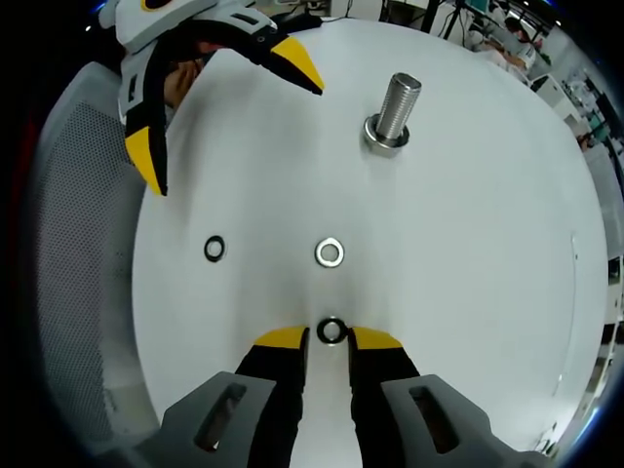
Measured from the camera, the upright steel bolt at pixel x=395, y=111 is 107 mm away.
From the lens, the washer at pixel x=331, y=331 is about 122 mm away.
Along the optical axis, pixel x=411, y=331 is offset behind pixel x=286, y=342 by 35 mm.
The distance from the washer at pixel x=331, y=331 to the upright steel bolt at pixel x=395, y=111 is 146 mm.
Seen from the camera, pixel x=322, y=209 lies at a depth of 139 mm.
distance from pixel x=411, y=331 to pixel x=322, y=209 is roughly 105 mm
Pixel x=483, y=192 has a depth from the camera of 142 mm.
